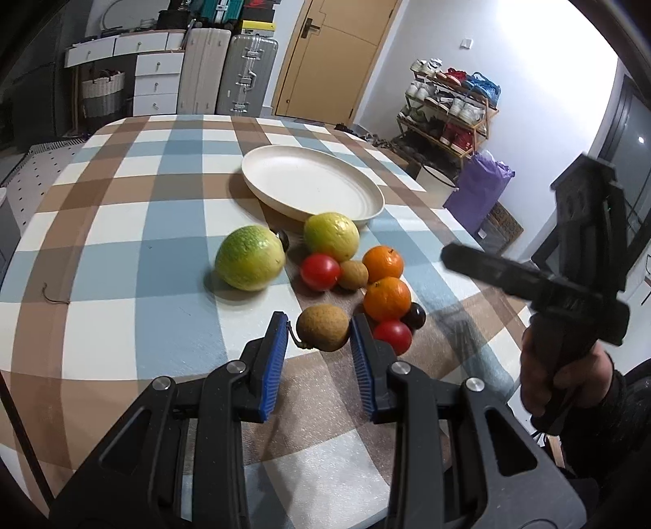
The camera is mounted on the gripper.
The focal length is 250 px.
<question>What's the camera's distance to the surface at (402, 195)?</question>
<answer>0.444 m</answer>
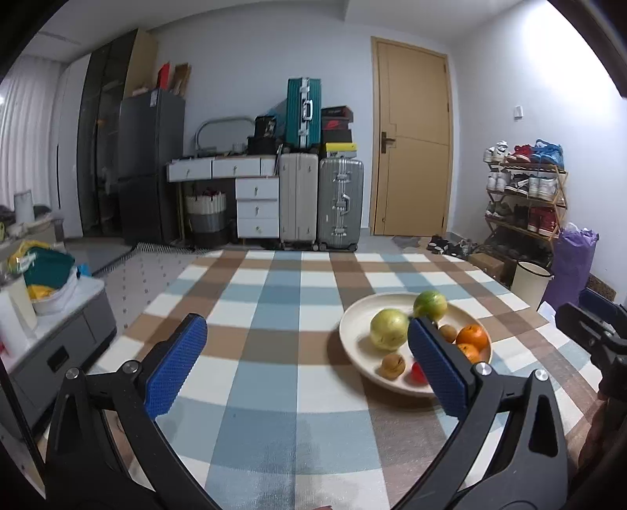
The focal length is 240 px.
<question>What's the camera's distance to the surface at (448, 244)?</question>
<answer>1.937 m</answer>
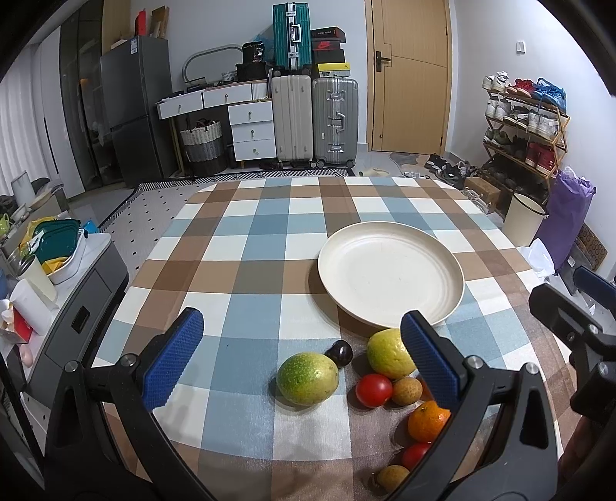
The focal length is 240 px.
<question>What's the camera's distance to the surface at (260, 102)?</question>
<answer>1.582 m</answer>
